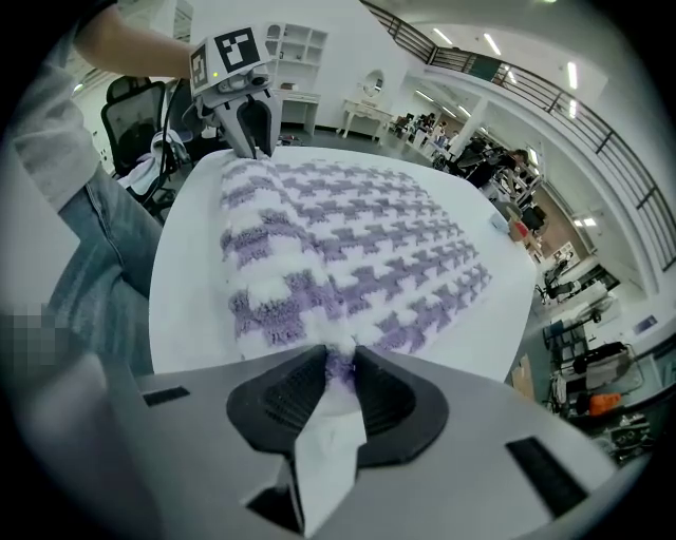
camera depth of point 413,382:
0.06 m
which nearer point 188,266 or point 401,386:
point 401,386
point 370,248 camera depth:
0.18 m
